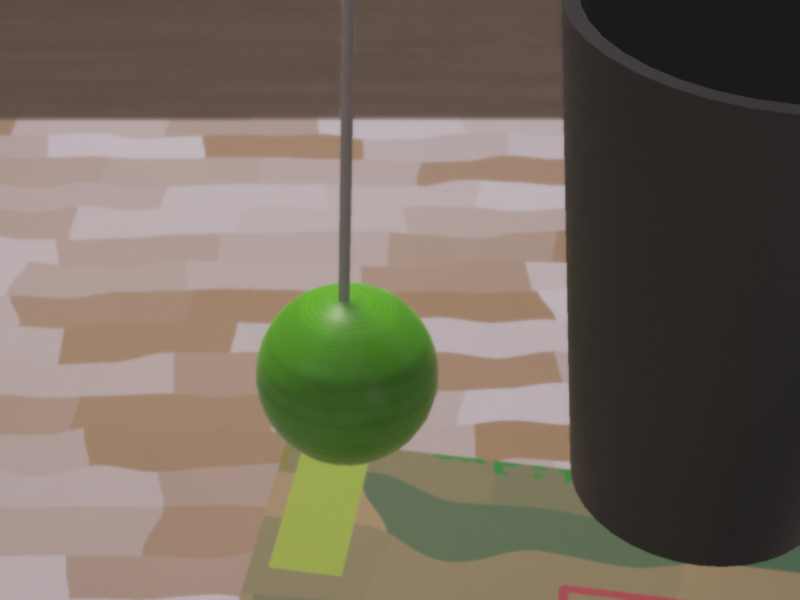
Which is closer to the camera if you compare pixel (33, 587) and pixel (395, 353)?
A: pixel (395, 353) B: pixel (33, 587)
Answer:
A
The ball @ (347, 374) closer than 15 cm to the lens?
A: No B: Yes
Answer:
A
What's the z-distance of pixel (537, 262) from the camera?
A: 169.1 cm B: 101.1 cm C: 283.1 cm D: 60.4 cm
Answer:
D
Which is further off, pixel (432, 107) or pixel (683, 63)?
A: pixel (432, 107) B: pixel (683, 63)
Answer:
A
